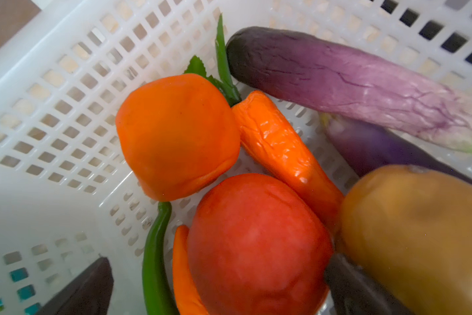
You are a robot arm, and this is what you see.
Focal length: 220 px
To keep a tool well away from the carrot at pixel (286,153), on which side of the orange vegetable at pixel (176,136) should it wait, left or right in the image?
left
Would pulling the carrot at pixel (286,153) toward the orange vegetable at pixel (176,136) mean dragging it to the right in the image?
no
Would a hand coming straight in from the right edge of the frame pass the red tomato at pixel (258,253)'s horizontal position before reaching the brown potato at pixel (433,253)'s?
no
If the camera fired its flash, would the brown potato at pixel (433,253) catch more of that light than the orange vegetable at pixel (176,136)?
yes
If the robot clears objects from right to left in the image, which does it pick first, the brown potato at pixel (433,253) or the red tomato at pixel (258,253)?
the brown potato
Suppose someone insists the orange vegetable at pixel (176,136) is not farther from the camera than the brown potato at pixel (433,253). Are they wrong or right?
wrong
